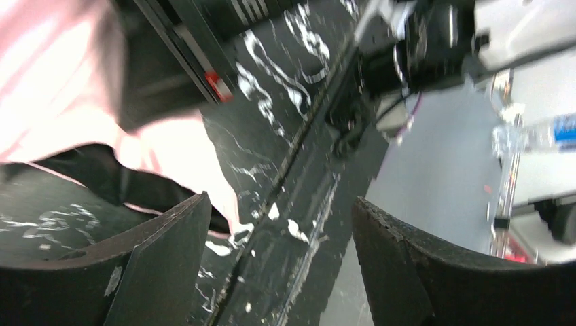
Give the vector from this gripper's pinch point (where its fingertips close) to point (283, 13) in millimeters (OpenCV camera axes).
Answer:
(3, -107, 22)

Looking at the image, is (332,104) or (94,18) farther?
(332,104)

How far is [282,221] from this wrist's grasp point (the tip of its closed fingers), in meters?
0.162

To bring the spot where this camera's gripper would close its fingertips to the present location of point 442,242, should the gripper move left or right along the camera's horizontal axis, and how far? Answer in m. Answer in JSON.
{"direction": "right", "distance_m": 0.050}

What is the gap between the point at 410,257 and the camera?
3.19 inches

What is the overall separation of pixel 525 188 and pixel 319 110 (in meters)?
1.939

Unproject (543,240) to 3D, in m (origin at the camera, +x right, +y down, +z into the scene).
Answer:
(1.430, 0.410, 1.588)

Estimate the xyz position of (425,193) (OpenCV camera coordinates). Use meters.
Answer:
(0.228, 0.044, 0.467)

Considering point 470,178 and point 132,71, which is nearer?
point 132,71

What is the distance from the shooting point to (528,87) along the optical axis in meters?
0.764

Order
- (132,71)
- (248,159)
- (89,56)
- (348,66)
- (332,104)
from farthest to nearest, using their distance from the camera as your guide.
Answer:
(348,66) > (332,104) > (248,159) > (89,56) > (132,71)

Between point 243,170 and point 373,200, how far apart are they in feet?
0.639

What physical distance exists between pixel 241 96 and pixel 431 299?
25.3 cm

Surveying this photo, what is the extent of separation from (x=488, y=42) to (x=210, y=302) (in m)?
0.335

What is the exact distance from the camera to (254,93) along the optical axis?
29.8 centimetres

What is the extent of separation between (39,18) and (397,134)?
1.349 ft

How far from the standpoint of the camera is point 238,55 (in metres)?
0.289

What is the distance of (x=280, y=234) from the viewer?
0.998ft

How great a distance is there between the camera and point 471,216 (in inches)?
21.81

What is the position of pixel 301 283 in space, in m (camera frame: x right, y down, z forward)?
(0.021, 0.126, 0.314)

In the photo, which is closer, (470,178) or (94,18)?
(94,18)

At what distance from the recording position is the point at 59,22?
0.207 metres

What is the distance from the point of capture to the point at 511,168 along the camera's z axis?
27.06 inches

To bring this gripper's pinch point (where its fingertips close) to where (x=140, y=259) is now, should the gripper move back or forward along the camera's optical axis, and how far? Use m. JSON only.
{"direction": "back", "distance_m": 0.070}

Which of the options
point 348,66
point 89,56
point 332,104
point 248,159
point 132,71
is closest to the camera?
point 132,71

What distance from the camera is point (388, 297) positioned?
0.321ft

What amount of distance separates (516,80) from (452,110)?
355mm
